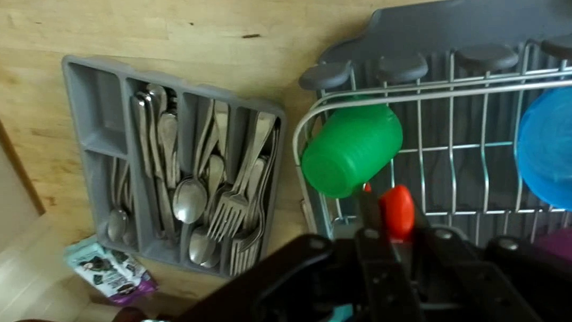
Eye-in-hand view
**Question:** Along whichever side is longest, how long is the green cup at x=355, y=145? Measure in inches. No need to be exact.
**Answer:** 4

